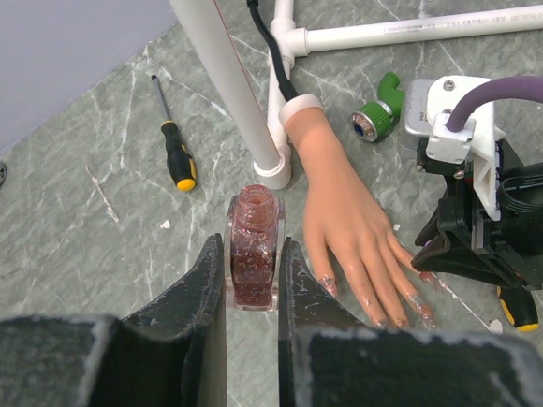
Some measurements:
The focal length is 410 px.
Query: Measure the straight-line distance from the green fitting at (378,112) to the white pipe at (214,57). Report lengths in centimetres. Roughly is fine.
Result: about 22 cm
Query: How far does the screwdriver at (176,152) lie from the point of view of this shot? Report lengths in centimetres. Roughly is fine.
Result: about 48 cm
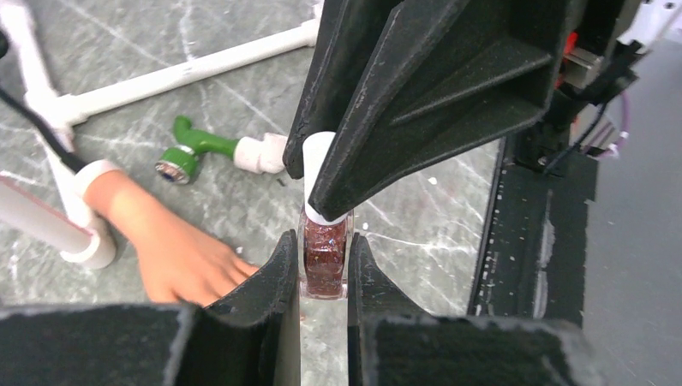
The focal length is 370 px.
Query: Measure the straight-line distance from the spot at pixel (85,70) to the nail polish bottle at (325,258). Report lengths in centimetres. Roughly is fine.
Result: about 52 cm
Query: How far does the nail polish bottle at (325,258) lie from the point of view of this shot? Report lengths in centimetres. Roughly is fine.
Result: about 13 cm
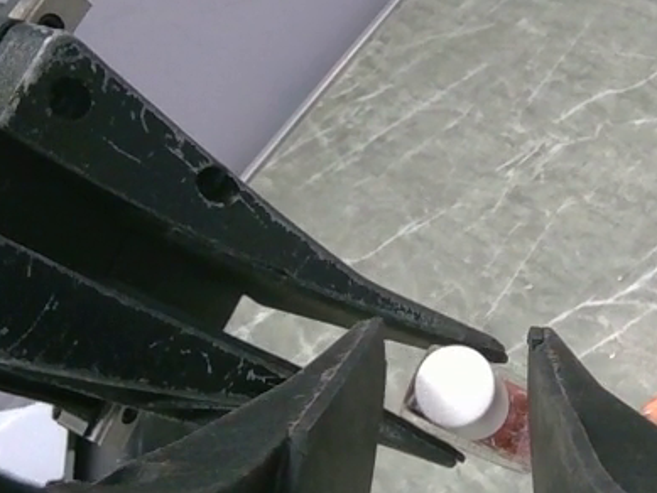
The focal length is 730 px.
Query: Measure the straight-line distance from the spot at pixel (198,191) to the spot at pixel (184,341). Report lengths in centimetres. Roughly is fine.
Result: about 3 cm
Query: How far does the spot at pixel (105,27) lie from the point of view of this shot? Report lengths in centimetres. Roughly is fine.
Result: about 64 cm
